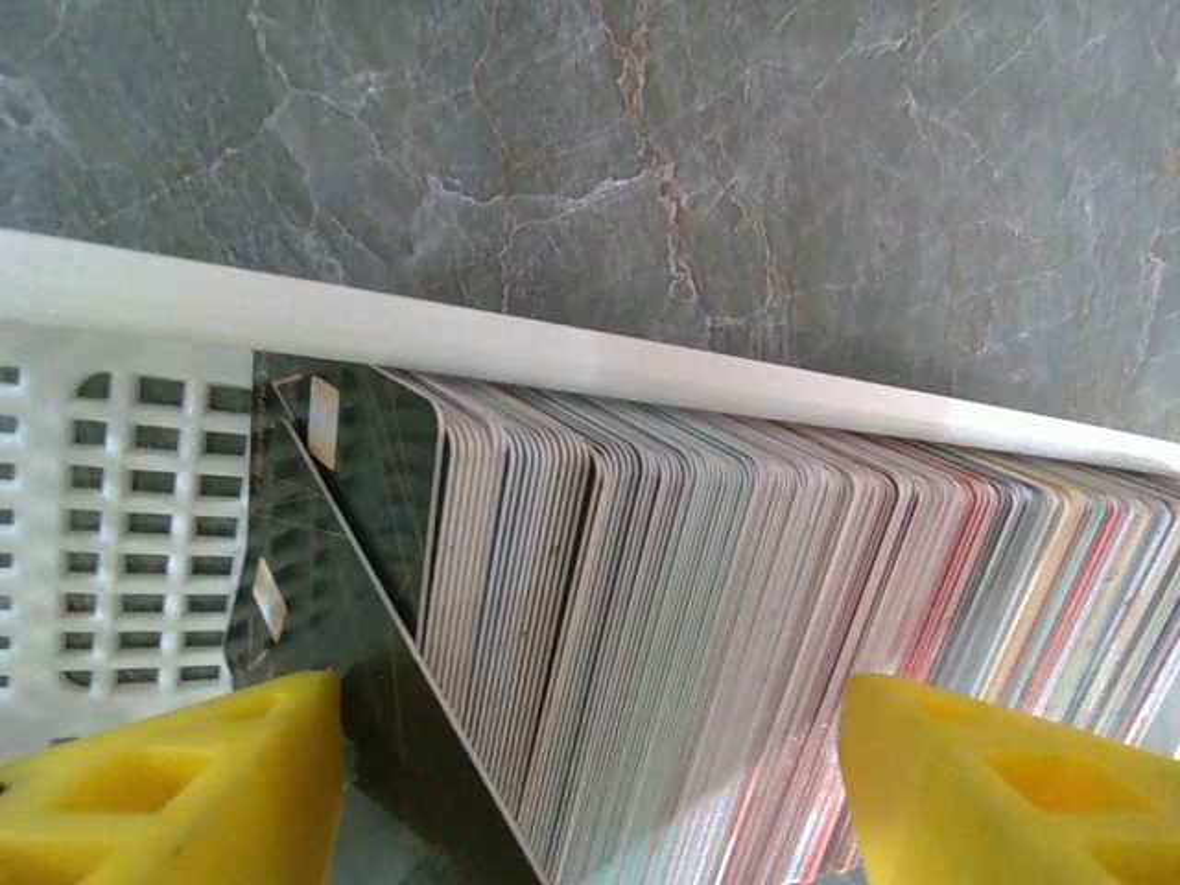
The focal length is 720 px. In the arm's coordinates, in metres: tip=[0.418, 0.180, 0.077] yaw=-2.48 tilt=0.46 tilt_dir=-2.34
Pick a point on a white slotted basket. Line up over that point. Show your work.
White slotted basket: at (124, 432)
Going straight down, the gripper lands at: (596, 701)
Error right in the image: about -0.053 m
Error up in the image: about 0.028 m
Image right, in the arm's axes = (cos(yaw), sin(yaw)) = (cos(-2.48), sin(-2.48)) = (-0.789, -0.614)
Image up, in the arm's axes = (-sin(yaw), cos(yaw)) = (0.614, -0.789)
Move = error right * image right + error up * image up = -0.053 * (-0.789, -0.614) + 0.028 * (0.614, -0.789) = (0.059, 0.010) m
Goal = tip + move = (0.418, 0.180) + (0.059, 0.010) = (0.477, 0.190) m
Distance to move = sqrt(0.059^2 + 0.010^2) = 0.060 m
Lined up before moving (within 0.02 m)? 0.060 >= 0.02, so no
